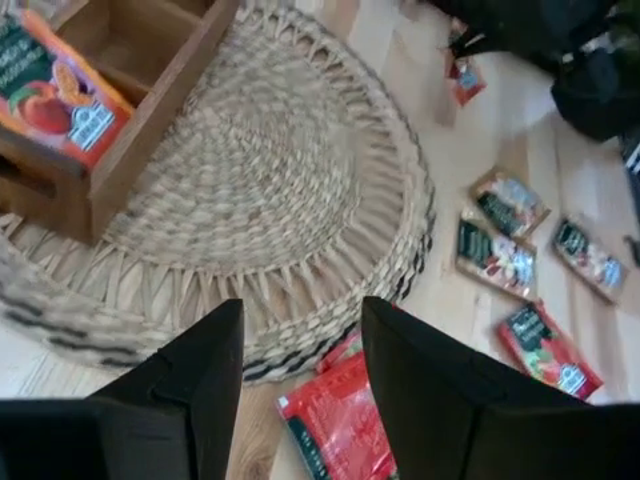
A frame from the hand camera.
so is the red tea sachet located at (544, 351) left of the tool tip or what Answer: no
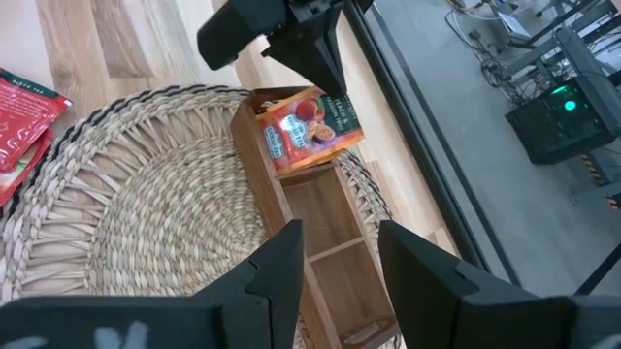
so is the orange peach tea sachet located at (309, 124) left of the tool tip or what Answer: yes
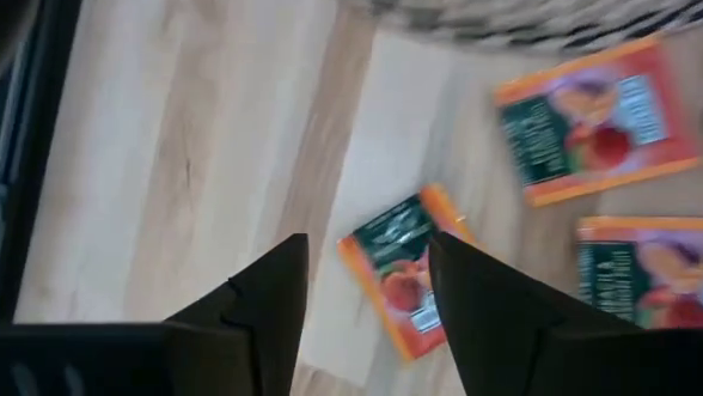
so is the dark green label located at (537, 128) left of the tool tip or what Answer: no
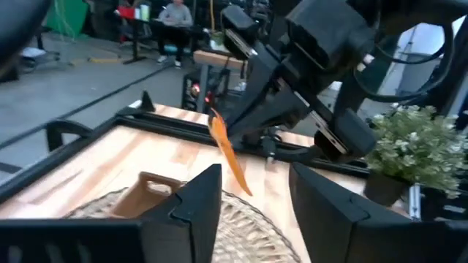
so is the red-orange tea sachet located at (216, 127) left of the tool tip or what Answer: yes
